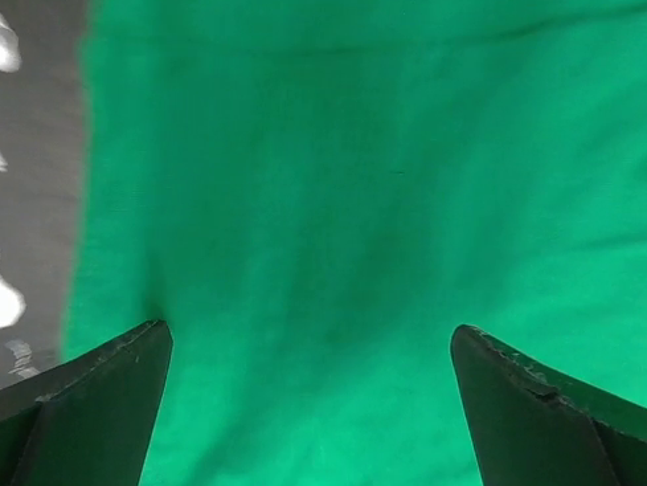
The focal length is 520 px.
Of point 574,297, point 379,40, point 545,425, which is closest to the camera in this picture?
point 545,425

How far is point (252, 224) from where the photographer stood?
0.14 m

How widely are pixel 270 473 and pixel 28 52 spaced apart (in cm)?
15.0

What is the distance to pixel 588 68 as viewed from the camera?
12.4 centimetres

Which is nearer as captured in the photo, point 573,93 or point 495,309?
point 573,93

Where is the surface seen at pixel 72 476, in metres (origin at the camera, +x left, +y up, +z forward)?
(0.045, -0.042, 0.088)

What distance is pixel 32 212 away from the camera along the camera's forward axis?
0.476 feet

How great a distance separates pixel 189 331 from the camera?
15.7 centimetres

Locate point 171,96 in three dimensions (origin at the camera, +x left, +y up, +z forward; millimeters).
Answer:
(38, 37, 130)

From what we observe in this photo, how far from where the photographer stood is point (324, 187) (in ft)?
0.45

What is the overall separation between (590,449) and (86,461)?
0.288 ft

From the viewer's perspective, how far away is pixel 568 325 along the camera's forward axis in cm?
15.4

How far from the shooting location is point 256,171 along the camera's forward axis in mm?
136

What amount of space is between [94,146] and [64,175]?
13 mm

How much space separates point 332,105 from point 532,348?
0.10 metres

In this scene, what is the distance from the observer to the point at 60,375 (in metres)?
0.10

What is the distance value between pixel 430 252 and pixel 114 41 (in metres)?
0.10

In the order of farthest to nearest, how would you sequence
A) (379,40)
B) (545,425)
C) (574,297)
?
1. (574,297)
2. (379,40)
3. (545,425)

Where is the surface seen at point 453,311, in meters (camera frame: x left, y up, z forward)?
(-0.038, -0.020, 0.152)

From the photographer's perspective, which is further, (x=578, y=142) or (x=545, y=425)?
(x=578, y=142)

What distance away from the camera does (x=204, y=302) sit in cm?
15.3

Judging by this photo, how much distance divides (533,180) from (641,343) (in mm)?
67

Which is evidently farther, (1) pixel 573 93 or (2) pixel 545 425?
(1) pixel 573 93
